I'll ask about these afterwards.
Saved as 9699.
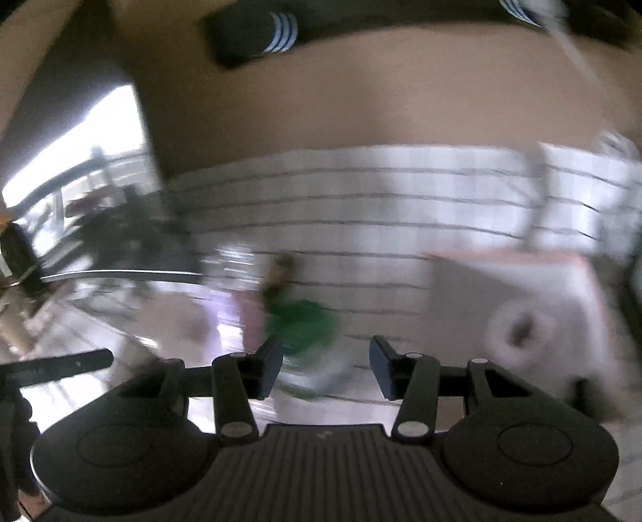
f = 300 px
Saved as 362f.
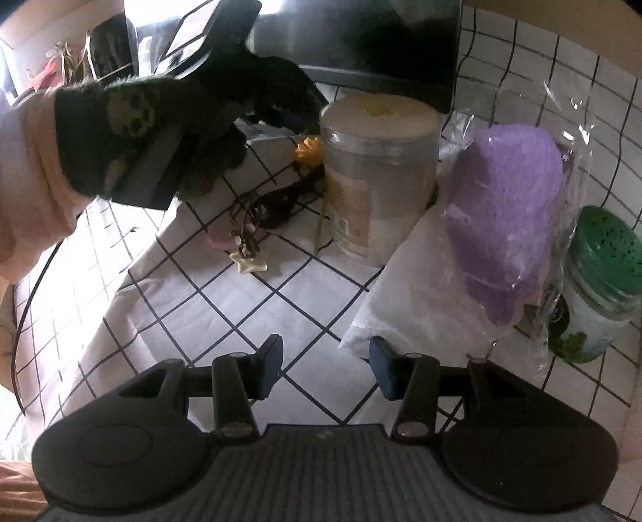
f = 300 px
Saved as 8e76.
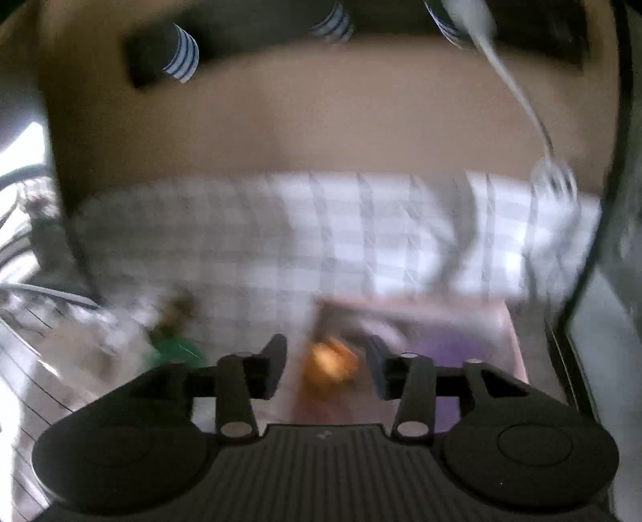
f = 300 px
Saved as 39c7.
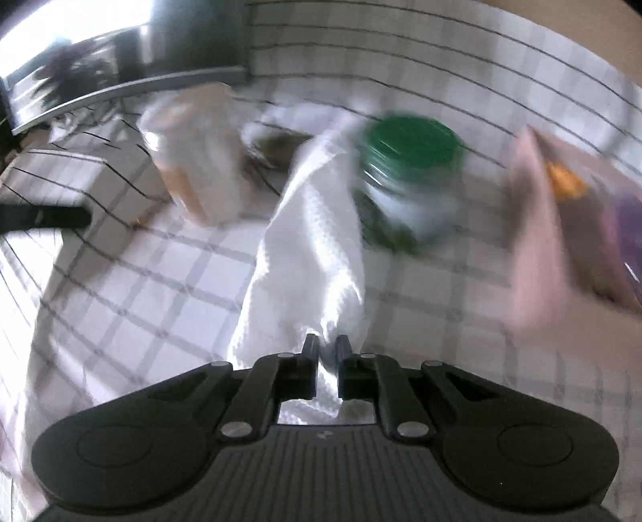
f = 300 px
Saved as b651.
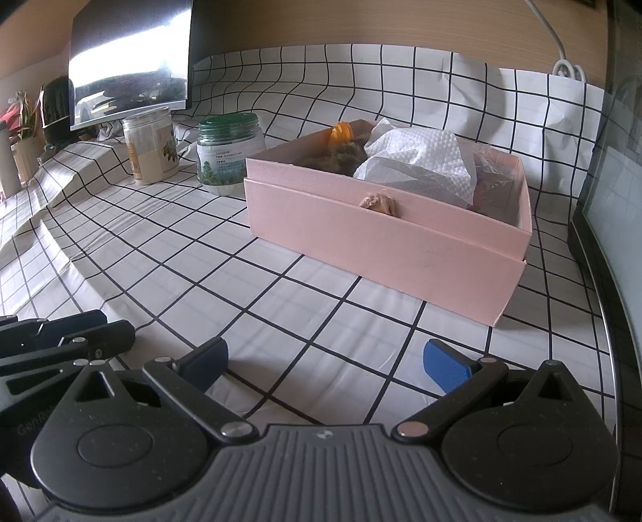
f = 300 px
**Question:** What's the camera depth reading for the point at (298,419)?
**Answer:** 14.0 cm.

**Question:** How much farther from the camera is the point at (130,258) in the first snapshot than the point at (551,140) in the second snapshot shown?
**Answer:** 26.2 cm.

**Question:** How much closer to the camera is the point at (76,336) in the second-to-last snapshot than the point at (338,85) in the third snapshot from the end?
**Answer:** 5.9 cm.

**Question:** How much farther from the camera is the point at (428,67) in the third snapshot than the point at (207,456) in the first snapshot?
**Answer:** 15.9 cm.

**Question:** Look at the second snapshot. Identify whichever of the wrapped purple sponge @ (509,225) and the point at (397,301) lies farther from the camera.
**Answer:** The point at (397,301).

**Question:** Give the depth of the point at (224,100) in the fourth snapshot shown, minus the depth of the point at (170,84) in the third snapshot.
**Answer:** -8.5 cm.

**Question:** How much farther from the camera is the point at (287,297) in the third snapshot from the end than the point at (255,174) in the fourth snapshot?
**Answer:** 9.1 cm.

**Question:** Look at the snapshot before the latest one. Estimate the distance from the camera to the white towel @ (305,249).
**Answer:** 13.9 cm.

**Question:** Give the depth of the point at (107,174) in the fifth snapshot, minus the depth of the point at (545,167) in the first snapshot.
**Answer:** 16.1 cm.

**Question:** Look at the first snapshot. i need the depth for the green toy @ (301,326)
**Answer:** 26.4 cm.

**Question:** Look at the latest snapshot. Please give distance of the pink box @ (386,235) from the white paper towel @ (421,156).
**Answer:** 8.3 cm.

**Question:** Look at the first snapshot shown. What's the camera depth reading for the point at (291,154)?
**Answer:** 35.1 cm.

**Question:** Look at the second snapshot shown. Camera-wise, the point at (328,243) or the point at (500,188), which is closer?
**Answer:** The point at (500,188).

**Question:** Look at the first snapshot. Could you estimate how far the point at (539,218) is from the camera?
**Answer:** 26.1 cm.

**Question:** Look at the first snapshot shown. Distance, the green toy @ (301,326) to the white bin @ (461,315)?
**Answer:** 19.1 cm.

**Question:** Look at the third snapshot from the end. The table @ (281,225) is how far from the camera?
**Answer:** 31.8 cm.

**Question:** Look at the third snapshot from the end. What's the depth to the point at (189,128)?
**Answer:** 28.7 cm.

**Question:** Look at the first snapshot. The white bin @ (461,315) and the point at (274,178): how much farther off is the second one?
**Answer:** 5.7 cm.

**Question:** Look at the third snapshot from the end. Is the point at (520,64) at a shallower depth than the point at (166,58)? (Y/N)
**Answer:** Y.

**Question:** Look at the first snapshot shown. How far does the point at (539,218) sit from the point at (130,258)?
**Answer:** 53.0 cm.

